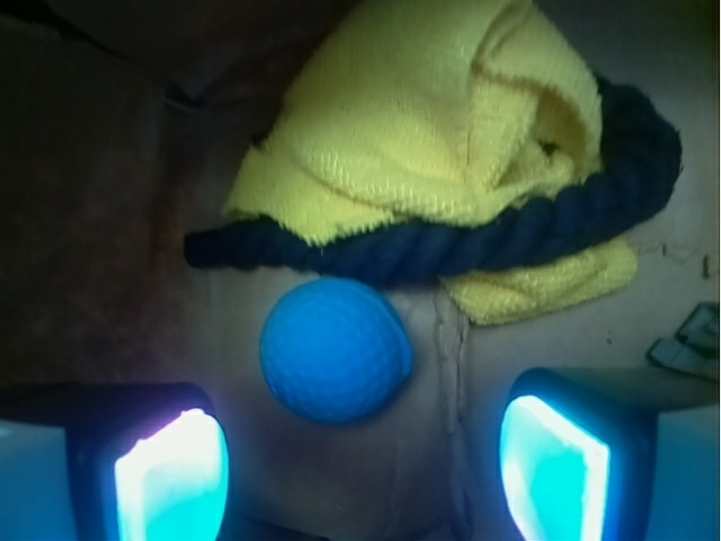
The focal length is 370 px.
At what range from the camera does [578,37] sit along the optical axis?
0.369ft

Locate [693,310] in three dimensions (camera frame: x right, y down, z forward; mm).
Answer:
(108, 11, 105)

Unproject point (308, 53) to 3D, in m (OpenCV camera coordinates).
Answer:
(-0.012, -0.074, 0.121)

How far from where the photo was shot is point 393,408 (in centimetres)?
12.0

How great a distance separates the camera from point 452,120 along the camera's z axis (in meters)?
0.092

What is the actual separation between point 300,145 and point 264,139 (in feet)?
0.051

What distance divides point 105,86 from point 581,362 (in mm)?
161

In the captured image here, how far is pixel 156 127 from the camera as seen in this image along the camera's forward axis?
114 mm

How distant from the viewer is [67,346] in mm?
105

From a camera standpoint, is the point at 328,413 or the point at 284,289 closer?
the point at 328,413

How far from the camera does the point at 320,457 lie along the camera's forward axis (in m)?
0.125

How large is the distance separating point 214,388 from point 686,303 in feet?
0.520

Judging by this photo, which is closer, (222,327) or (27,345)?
(27,345)

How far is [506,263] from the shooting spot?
92 mm

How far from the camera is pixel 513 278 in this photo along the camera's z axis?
99mm

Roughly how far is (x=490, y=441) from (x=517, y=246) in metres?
0.066

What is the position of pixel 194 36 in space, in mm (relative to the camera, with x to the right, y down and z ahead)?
(-43, -68, 102)

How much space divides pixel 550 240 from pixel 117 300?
128 mm

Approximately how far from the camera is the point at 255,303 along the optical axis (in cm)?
13.2

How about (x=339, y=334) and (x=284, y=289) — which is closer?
(x=339, y=334)
